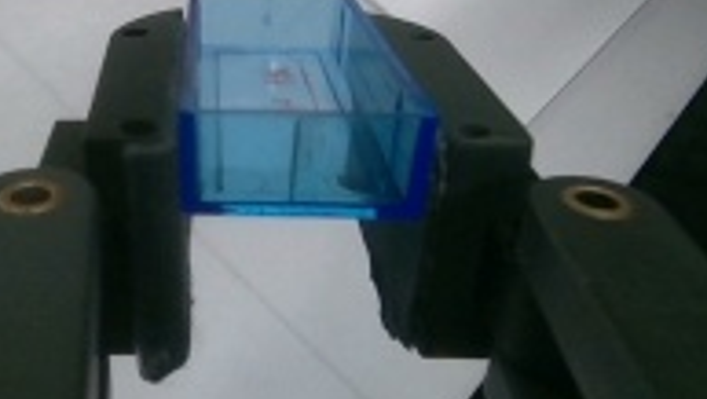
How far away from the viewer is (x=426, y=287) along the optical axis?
0.094 m

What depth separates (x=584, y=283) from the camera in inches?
2.89

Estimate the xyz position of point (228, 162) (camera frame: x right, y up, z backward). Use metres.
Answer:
(-0.014, 0.004, -0.086)

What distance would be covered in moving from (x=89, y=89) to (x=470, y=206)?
15.2 centimetres

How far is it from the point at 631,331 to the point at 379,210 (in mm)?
32

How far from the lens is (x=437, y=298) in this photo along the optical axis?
95 mm

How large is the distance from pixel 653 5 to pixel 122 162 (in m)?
0.270

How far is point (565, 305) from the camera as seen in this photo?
0.076 m

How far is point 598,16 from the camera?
0.964 ft

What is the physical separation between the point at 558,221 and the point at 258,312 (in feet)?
0.423

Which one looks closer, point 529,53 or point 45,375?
point 45,375

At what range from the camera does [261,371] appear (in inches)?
7.66

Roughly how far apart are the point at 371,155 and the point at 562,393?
31 millimetres

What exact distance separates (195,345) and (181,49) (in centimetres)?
10.9

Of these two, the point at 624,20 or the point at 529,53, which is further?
the point at 624,20

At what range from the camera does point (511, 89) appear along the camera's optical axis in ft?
0.864

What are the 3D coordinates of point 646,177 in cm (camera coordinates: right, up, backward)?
(9.3, 0.8, -27.8)

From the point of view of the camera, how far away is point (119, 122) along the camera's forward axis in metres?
0.084

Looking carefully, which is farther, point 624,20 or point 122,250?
point 624,20

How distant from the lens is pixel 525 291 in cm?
8.8

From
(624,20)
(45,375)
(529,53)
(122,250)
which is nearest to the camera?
(45,375)

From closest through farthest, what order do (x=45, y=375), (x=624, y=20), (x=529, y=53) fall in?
(x=45, y=375), (x=529, y=53), (x=624, y=20)

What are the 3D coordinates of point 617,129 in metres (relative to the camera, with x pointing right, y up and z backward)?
(0.083, 0.023, -0.272)
